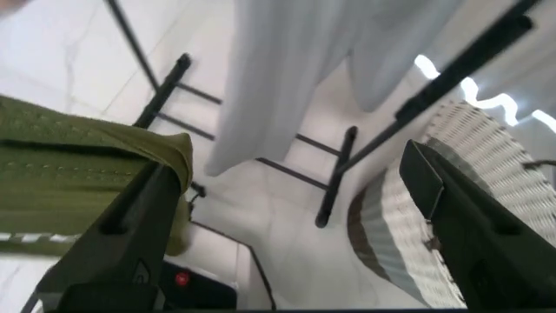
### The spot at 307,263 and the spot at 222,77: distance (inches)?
30.1 in.

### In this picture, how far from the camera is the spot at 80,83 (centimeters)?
102.9 cm.

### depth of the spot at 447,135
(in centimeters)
77.5 cm.

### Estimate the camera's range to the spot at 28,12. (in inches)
42.8 in.

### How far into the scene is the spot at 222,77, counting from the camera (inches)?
44.0 in.

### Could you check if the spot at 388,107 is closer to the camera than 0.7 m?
No.

